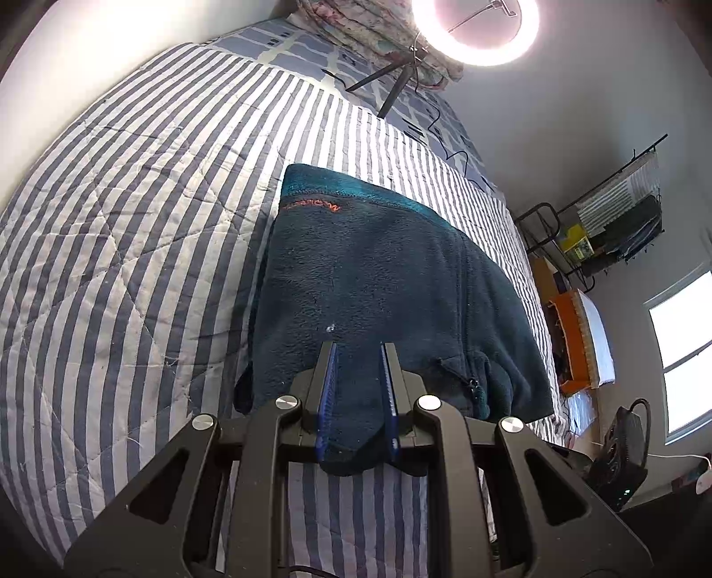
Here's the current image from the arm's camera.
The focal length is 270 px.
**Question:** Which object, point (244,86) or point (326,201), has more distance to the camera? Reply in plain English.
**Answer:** Point (244,86) is further away.

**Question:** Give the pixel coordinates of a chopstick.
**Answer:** I can't spot any chopstick.

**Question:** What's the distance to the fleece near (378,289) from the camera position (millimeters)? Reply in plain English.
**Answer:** Around 168 millimeters.

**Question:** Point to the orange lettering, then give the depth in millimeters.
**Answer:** (311,202), 177 millimeters

